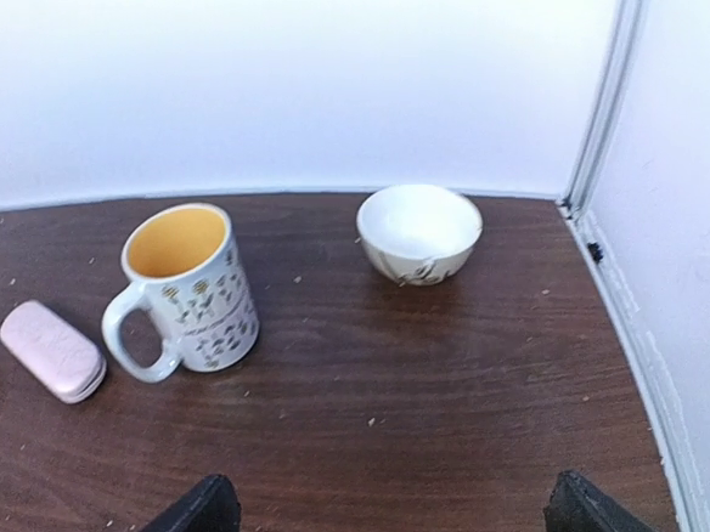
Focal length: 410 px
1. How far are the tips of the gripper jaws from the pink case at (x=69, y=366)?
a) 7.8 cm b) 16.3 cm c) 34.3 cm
c
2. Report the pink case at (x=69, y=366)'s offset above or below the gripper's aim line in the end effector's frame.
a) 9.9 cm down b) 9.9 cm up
a
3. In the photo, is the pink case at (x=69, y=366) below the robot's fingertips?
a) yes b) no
b
